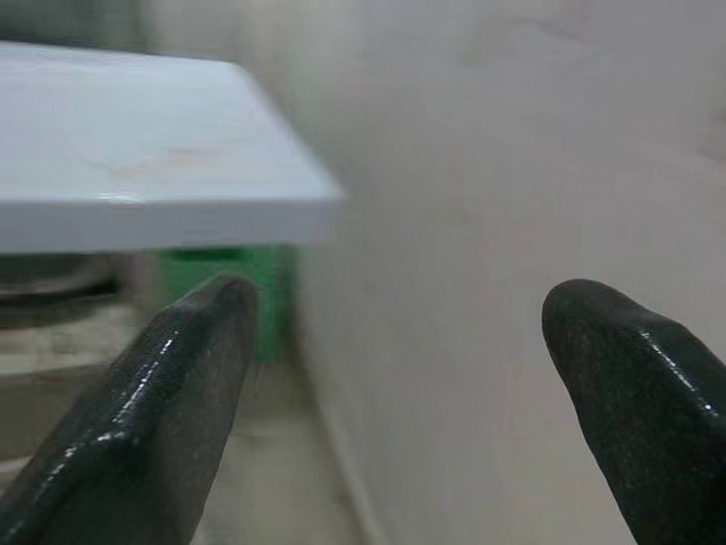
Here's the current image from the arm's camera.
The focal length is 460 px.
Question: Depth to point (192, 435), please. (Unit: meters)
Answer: roughly 0.067 m

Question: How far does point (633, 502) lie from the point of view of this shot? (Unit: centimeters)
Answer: roughly 7.2 cm

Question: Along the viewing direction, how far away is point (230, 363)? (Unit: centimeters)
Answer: roughly 8.2 cm

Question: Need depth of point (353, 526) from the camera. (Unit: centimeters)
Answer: roughly 82.2 cm

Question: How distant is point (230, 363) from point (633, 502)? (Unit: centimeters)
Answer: roughly 6.9 cm

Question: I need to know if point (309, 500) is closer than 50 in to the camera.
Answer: yes

